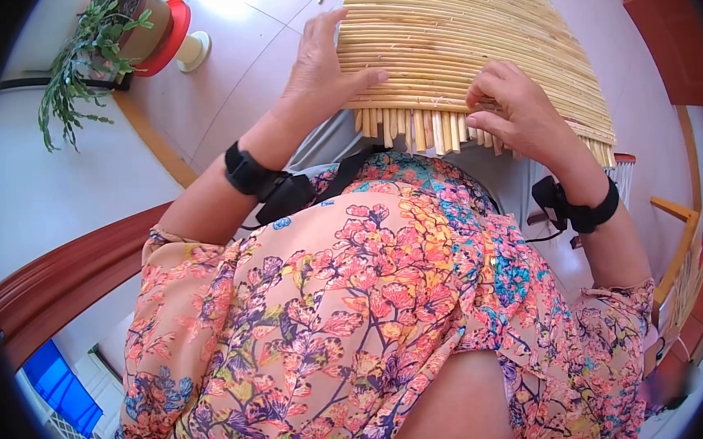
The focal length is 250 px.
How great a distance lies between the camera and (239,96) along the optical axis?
0.739 metres

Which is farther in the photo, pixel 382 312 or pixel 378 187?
pixel 378 187

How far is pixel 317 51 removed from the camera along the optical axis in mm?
196

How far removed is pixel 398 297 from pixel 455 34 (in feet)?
1.026

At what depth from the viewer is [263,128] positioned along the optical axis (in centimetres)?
21.7

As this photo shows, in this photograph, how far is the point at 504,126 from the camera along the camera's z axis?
0.629ft

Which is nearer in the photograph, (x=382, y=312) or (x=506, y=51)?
(x=382, y=312)

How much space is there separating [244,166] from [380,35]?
22.0 cm

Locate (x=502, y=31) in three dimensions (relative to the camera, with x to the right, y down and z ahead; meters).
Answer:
(0.206, -0.260, 0.229)

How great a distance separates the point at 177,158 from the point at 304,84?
88.8 centimetres

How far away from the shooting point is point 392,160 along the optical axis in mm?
304

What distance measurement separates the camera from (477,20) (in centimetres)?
23.1

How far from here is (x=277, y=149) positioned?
0.220 meters

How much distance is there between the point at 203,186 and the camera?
22.7cm

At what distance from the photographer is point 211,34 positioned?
870 mm

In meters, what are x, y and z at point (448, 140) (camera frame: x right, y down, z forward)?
(0.106, -0.085, 0.252)

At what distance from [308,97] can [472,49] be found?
0.217 m

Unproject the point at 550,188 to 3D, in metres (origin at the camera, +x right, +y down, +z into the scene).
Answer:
(0.224, -0.033, 0.219)

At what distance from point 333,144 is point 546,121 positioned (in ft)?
0.868

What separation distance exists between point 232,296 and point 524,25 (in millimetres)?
489
